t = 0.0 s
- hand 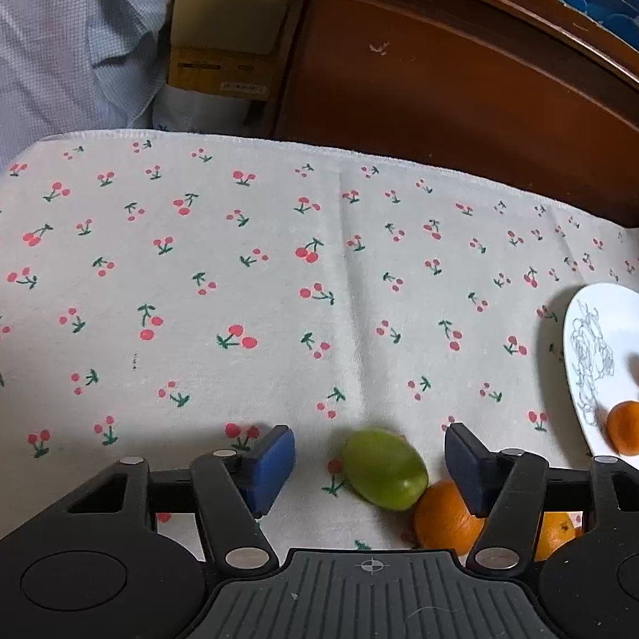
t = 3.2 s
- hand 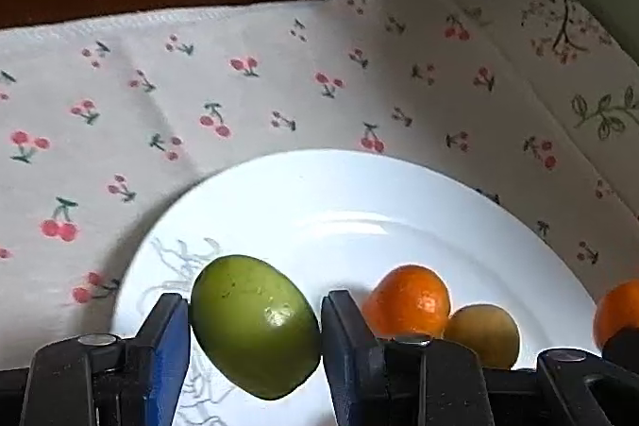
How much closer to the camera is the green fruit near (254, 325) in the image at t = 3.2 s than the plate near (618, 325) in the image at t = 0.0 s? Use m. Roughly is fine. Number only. 0.14
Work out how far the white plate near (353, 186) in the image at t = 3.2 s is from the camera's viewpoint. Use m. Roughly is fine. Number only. 0.29
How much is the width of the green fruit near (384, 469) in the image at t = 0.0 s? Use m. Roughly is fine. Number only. 0.04
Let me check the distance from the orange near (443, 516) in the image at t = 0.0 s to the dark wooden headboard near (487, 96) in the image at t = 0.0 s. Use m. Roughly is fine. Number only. 0.31
